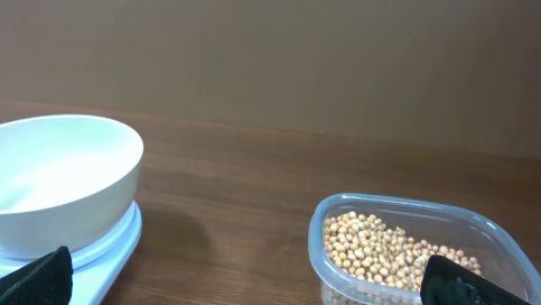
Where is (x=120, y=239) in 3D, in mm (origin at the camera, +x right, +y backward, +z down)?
(-136, -323, 78)

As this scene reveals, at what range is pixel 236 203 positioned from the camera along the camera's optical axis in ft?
1.435

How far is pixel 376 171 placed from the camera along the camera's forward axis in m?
0.534

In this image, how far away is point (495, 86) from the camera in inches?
22.13

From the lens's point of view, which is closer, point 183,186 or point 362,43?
point 183,186

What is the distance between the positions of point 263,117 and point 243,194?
21.2 cm

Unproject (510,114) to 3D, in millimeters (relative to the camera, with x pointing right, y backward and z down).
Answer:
(371, -581, -59)

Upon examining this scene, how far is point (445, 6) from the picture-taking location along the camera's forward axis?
1.695 ft

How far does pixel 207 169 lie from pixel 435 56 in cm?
37.6

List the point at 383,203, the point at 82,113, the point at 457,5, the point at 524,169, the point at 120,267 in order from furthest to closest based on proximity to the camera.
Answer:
the point at 82,113, the point at 524,169, the point at 457,5, the point at 383,203, the point at 120,267

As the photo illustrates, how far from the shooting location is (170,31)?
576 millimetres

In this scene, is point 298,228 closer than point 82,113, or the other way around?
point 298,228

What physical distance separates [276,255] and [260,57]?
33.4 cm

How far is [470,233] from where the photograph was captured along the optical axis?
1.074ft

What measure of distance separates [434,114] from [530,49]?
0.501ft

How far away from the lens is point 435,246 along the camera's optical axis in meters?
0.338

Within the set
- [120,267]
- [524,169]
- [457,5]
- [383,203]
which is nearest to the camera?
[120,267]

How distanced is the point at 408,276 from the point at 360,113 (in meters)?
0.354

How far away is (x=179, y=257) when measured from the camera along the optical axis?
35.0cm

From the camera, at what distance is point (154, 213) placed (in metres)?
0.405

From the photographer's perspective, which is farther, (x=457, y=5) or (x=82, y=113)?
(x=82, y=113)

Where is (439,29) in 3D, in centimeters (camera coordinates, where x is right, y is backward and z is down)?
(24.4, -53.2, -17.8)

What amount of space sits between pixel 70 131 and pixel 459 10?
1.741 feet
